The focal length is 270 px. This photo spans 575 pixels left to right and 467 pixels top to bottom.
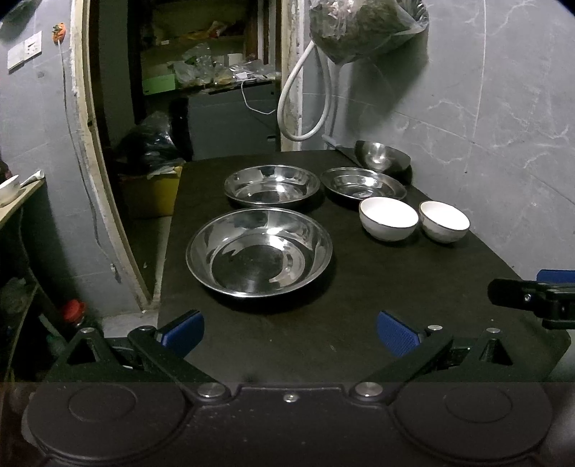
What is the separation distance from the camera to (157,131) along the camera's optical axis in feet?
5.038

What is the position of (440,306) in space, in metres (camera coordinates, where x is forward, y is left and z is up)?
(0.264, -0.167, -0.068)

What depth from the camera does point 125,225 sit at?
983 millimetres

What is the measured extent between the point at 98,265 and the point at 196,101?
83.9 cm

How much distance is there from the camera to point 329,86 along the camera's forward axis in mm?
764

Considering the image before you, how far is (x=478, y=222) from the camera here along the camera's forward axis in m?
0.380

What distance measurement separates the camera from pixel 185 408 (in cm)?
4.9

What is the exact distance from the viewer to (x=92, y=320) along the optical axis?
0.943m

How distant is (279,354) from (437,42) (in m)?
0.571

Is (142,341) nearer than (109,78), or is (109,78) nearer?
(142,341)

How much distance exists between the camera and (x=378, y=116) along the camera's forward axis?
0.597m

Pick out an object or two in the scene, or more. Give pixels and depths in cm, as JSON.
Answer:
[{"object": "black table", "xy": [359, 305], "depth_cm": 26.8}, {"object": "steel bowl", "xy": [380, 154], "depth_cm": 49.5}, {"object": "white hose", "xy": [281, 110], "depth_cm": 71.3}, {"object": "full plastic bag", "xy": [359, 28], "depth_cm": 38.1}]

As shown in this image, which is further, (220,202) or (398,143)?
(398,143)

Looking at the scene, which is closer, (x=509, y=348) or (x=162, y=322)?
(x=509, y=348)

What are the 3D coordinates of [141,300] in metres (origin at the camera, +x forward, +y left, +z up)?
(1.108, 0.705, -0.257)

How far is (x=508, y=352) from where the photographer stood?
0.068 meters

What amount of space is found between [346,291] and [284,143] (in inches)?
31.12

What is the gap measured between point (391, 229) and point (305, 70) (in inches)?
28.34
